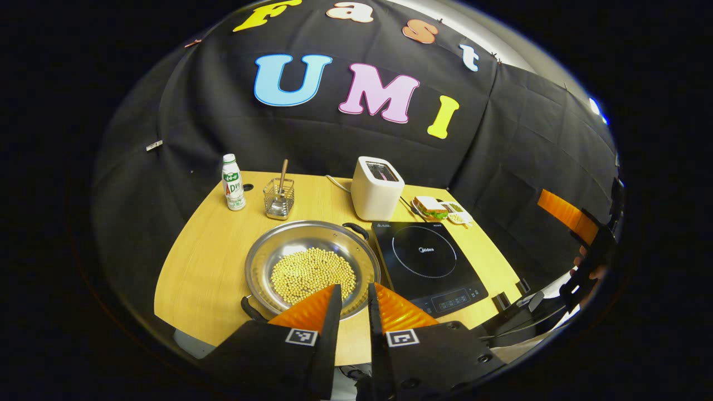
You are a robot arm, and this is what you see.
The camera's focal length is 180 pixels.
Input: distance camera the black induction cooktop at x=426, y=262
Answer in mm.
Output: 402 millimetres
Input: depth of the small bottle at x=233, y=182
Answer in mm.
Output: 436 millimetres
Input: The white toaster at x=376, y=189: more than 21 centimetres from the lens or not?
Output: Yes
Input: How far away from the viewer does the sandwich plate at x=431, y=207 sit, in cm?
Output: 63.5 centimetres
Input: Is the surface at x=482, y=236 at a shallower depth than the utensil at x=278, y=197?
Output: No
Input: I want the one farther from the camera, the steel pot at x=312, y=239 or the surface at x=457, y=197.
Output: The surface at x=457, y=197
